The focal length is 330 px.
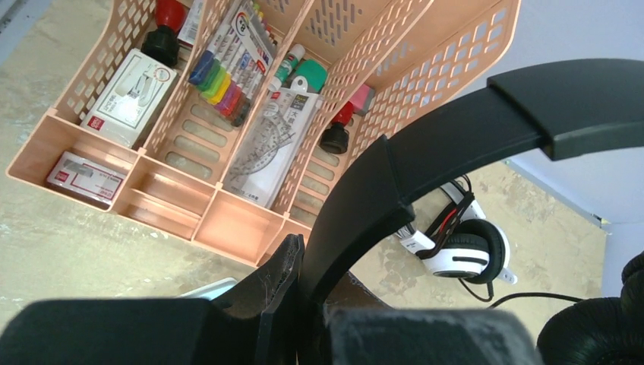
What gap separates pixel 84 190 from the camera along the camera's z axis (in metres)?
0.353

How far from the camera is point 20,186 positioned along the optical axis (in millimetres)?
346

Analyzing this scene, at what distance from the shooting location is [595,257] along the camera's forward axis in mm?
740

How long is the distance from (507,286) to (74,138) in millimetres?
712

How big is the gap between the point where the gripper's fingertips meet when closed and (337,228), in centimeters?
7.6

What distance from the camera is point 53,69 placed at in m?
0.371

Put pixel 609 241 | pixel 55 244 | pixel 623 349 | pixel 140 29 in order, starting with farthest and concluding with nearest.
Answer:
pixel 609 241 → pixel 140 29 → pixel 55 244 → pixel 623 349

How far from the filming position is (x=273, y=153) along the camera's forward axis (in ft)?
1.405

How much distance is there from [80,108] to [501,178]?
68.5 centimetres

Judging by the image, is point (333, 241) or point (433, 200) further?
point (433, 200)

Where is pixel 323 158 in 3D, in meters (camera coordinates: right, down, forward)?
(-0.006, -0.041, 0.492)

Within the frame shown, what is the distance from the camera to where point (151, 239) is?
38.9cm

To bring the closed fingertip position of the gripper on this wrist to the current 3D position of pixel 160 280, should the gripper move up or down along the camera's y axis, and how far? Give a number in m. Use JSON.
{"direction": "down", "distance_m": 0.088}

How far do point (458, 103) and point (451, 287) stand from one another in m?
0.561

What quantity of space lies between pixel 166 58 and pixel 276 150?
0.170m

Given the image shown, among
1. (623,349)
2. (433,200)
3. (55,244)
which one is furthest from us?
(433,200)

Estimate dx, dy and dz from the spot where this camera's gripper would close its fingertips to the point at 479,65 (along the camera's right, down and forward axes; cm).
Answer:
(15.0, -13.6, 15.4)

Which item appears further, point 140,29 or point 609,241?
point 609,241

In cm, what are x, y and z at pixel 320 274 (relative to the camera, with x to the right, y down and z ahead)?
(-0.1, 2.0, 7.3)

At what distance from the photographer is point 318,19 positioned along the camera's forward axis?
424 mm

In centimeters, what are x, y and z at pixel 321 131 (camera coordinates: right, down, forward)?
(-0.6, -6.5, 39.1)

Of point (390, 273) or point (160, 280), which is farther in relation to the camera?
point (390, 273)

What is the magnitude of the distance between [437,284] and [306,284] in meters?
0.524

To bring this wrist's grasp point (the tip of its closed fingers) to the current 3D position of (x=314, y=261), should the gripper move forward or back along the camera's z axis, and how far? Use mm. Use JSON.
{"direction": "back", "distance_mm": 69}

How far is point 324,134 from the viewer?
47.0cm

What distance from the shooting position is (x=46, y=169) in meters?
0.335

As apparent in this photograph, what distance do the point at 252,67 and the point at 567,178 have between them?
0.663 meters
